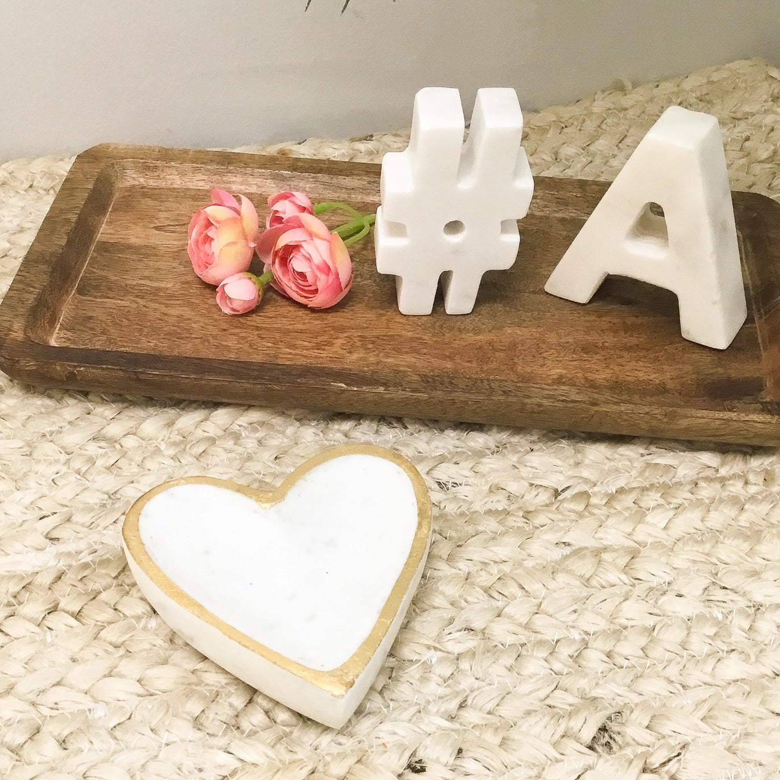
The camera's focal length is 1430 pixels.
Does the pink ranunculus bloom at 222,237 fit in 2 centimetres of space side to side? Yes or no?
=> No
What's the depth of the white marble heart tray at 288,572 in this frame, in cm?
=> 66.1 centimetres
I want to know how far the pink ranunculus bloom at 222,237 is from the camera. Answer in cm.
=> 76.9 centimetres
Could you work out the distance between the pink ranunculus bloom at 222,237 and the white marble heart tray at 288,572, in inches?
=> 8.2 inches
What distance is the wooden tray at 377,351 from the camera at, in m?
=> 0.764 metres
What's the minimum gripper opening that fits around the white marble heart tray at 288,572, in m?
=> 0.132 metres
